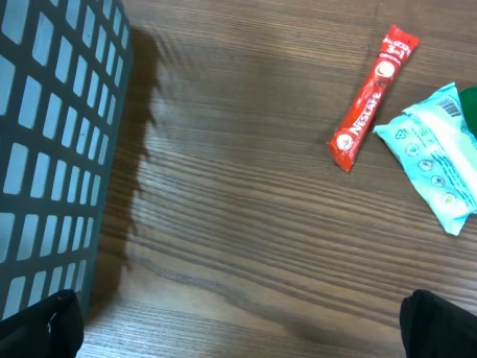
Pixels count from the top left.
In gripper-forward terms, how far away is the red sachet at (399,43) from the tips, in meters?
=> Still 0.293 meters.
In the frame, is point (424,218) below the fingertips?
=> No.
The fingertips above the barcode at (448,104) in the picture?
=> No.
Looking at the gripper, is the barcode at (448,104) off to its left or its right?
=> That's right.
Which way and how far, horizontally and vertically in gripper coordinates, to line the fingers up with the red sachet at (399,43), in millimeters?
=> The gripper should go 152 millimeters right and 54 millimeters up.
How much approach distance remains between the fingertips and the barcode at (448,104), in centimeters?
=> Approx. 23.1 centimeters.
